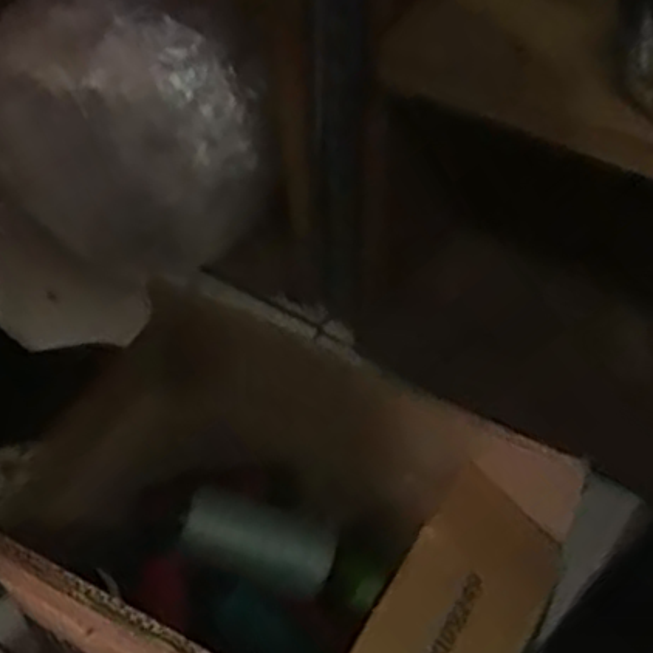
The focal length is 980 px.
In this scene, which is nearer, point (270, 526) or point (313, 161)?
point (270, 526)

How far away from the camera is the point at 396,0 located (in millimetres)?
641

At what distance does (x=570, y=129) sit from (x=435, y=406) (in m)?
0.202

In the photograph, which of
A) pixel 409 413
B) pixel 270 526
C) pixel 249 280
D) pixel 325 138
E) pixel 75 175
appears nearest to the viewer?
pixel 409 413

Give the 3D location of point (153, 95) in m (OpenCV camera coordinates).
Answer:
(-0.137, -0.183, 0.793)

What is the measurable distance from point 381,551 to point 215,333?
0.203 m

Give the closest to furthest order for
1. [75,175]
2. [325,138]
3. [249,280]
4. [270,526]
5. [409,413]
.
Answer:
1. [409,413]
2. [270,526]
3. [325,138]
4. [75,175]
5. [249,280]

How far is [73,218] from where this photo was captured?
866 mm

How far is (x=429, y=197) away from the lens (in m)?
0.986

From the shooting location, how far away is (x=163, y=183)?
79.8 centimetres

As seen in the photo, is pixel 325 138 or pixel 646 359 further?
pixel 646 359

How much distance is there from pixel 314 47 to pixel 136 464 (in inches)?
12.59

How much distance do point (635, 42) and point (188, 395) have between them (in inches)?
13.64

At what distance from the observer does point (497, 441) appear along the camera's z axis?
0.535m

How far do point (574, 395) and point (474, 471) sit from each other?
1.334 ft

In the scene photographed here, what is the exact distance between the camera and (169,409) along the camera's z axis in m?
0.653

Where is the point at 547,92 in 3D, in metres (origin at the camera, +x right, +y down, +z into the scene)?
(0.139, -0.147, 0.627)

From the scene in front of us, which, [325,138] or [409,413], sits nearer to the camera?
[409,413]

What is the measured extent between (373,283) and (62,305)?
0.296m

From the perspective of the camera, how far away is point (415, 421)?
559 millimetres

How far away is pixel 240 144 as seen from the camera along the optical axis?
0.826 meters

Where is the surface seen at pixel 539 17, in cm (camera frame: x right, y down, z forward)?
(13.4, -19.4, 63.0)

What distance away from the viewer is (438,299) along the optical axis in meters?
1.010
